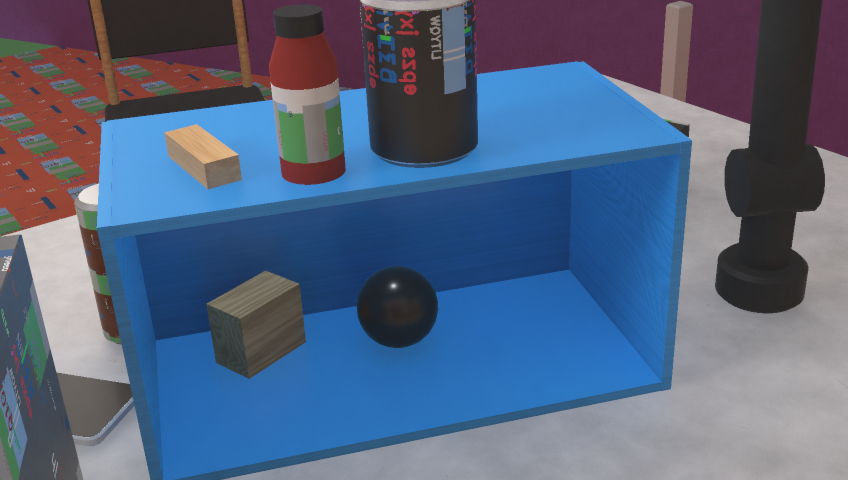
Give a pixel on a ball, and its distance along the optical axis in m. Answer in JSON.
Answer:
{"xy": [397, 307], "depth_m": 0.798}

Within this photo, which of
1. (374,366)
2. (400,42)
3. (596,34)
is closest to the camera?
(400,42)

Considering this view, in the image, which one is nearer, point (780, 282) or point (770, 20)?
point (770, 20)

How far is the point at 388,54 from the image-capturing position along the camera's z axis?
63.6 centimetres

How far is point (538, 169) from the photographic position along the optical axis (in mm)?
671

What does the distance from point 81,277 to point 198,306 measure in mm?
190

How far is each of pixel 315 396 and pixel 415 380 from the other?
7.9 cm

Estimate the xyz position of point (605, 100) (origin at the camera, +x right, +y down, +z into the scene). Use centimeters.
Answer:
(13.7, -10.5, 76.9)

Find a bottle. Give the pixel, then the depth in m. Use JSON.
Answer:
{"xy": [306, 97], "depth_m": 0.627}

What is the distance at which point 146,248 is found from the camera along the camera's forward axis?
825 mm

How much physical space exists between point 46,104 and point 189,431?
12.853 ft

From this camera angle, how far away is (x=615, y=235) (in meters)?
0.824

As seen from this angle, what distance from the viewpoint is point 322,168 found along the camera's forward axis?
0.650 metres

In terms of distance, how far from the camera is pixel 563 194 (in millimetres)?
905

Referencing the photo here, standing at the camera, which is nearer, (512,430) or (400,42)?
(400,42)

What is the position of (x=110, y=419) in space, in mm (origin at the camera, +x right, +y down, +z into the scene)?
(-237, 135, 768)

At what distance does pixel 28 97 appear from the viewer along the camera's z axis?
4.419 m

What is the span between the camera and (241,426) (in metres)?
0.754

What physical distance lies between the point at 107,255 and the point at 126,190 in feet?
0.187
